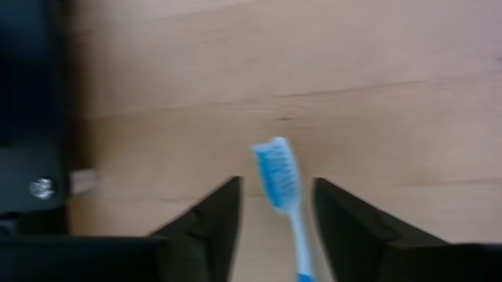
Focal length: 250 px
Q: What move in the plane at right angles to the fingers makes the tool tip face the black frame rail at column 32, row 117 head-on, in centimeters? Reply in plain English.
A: Pointing the fingers straight at the black frame rail at column 32, row 117 calls for a shift of 11.2 cm left and 2.7 cm up.
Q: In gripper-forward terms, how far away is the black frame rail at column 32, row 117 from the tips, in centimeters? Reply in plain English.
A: Looking down the gripper's axis, the fingertips are behind the black frame rail at column 32, row 117 by 1.6 cm.
